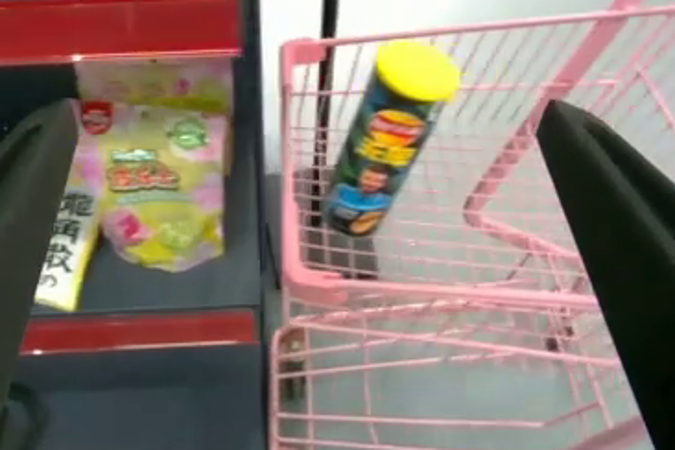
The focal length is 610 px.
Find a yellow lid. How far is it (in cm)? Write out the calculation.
Location: (417, 71)
Endpoints: (377, 61), (459, 82)
Apparent size = sqrt((459 - 377)^2 + (82 - 61)^2) = 85 px
Physical size: about 6.8 cm
Depth = focal length * physical size / apparent size = 610 * 6.8 / 85 = 48.8 cm
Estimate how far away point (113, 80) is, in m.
0.67
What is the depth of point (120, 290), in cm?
69.1
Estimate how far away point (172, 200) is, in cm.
64.3
